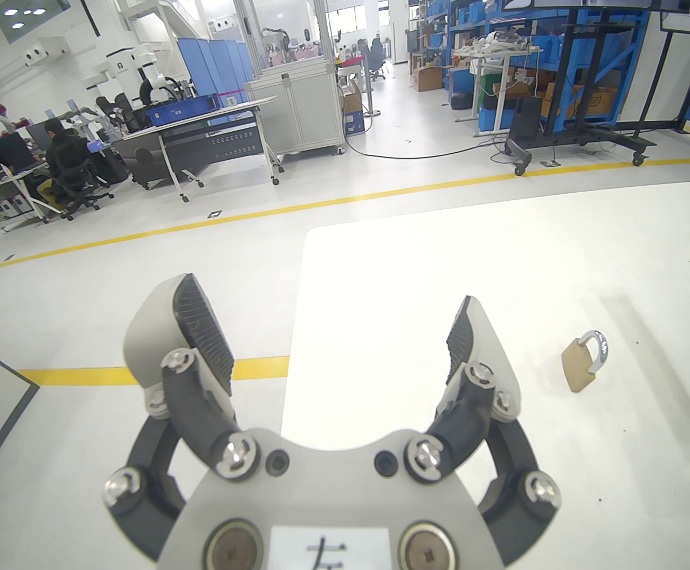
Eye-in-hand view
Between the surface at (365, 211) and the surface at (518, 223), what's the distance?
About 1565 millimetres

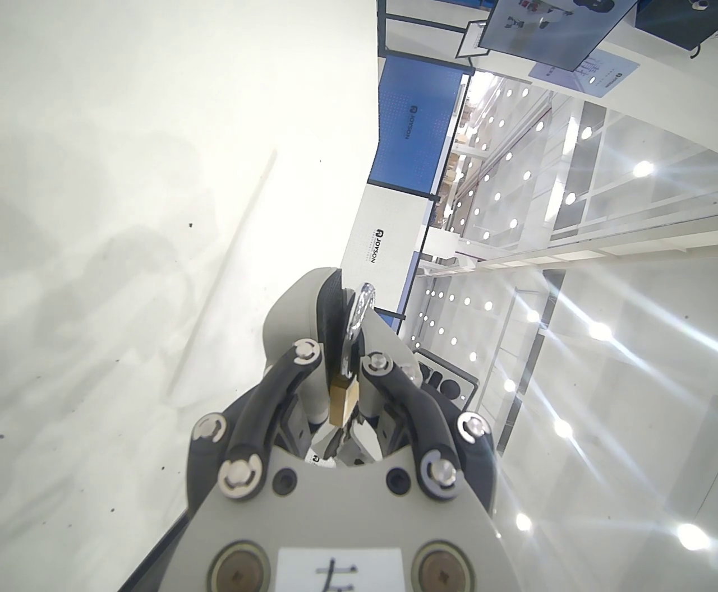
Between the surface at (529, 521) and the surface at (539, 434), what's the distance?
About 1777 millimetres

